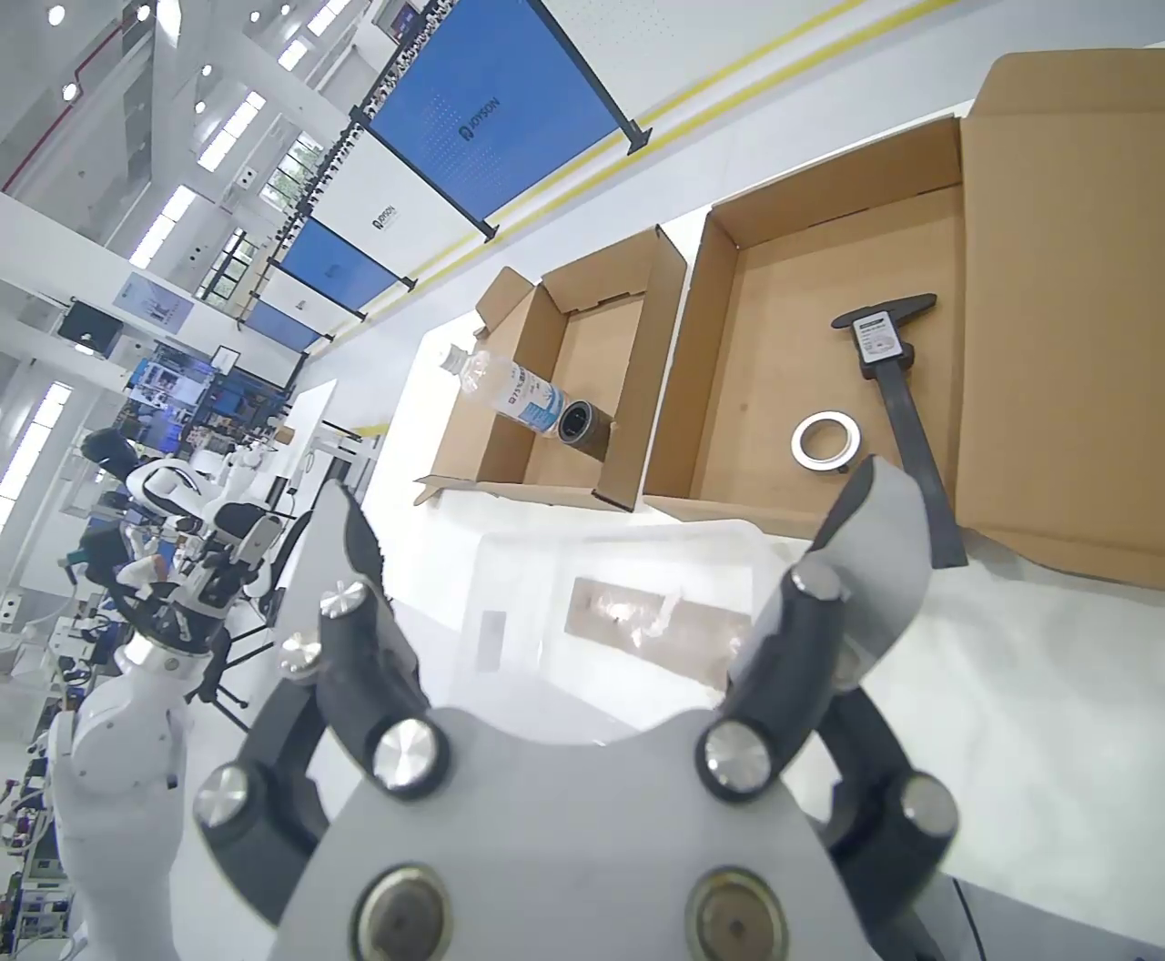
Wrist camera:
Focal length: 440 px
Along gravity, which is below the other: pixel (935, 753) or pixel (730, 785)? pixel (935, 753)
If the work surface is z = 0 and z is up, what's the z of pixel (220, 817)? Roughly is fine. 34 centimeters
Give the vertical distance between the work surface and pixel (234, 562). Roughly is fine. 28 centimeters
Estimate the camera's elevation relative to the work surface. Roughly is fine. 36 centimeters
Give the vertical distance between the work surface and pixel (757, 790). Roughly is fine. 30 centimeters
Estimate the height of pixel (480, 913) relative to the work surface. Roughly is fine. 32 centimeters
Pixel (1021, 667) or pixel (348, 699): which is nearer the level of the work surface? pixel (1021, 667)
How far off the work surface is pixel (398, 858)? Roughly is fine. 33 centimeters
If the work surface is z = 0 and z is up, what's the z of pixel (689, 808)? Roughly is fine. 30 centimeters
